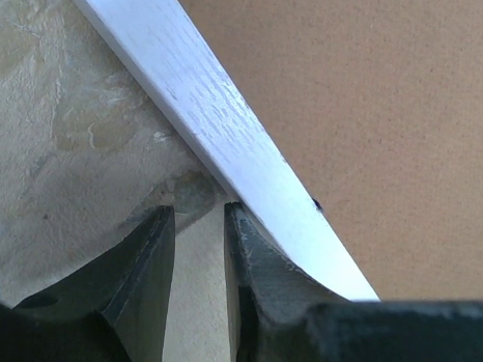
Forward gap along the gripper's pointing direction between gripper tips and the brown backing board near <425, 17> in cm? Answer in JSON.
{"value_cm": 5.5}
To center the gripper on the brown backing board near <425, 17>, go left or right? Answer in JSON.
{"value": "right"}
